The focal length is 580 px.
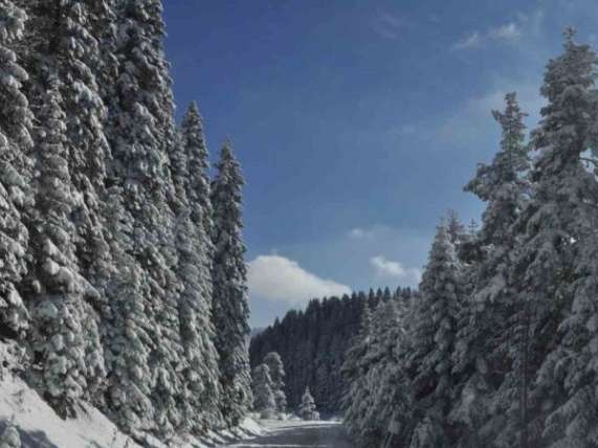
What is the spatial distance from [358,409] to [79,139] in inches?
1005

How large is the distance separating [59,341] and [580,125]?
17142mm

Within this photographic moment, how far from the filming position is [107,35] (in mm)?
24470

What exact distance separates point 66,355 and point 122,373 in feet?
16.5

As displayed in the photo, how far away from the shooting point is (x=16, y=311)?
47.3 ft

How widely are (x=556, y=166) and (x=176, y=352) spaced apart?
17.8 meters

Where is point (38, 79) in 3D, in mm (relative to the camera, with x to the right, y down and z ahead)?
(-8324, -4628, 18244)

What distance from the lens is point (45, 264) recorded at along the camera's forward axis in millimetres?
15653

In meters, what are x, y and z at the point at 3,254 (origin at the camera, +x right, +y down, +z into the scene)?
(-7.30, 0.76, 14.09)

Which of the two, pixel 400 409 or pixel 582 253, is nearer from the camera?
pixel 582 253

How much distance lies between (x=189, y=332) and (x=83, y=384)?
12.9 m

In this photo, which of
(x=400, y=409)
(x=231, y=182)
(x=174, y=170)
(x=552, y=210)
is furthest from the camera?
(x=231, y=182)

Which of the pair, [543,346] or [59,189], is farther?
[543,346]

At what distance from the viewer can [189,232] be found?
3207cm

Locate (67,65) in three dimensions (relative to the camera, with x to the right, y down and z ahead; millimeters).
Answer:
(-7819, -5357, 19338)

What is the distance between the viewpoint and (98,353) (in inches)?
690

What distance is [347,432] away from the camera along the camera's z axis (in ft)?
141

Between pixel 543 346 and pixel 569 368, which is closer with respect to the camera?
pixel 569 368

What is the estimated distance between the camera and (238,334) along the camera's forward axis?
43.5m

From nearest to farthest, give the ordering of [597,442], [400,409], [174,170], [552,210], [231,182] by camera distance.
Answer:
[597,442], [552,210], [400,409], [174,170], [231,182]

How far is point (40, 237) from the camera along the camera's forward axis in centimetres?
1589

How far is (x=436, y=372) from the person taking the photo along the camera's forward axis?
25.5m

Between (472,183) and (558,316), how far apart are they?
7.22 metres
